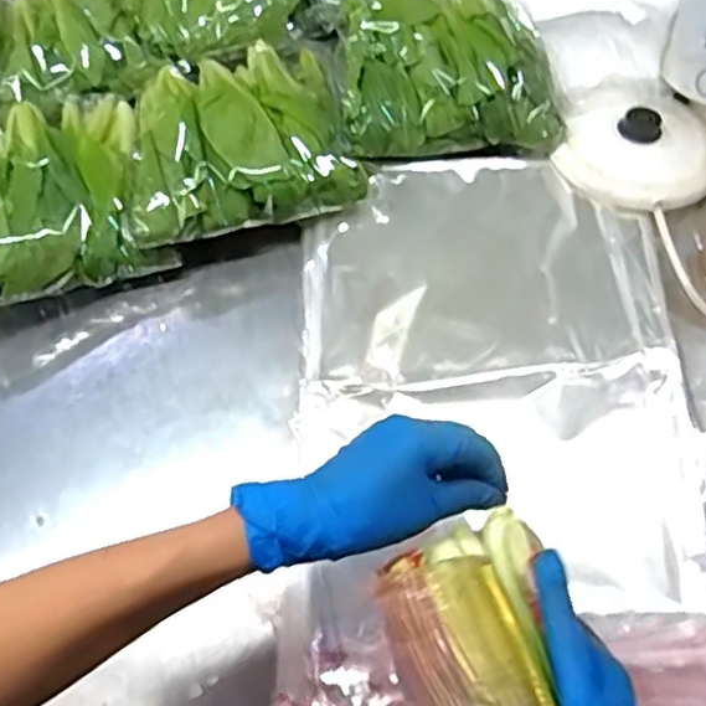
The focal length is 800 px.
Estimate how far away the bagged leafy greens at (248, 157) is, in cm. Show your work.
Edge pixels: (127, 219), (367, 171)
Physical span ≈ 21.0 cm
Apparent span = sqrt((367 - 127)^2 + (219 - 171)^2) = 245 px
Depth = focal length * physical span / apparent span = 800 * 21.0 / 245 = 68.6 cm
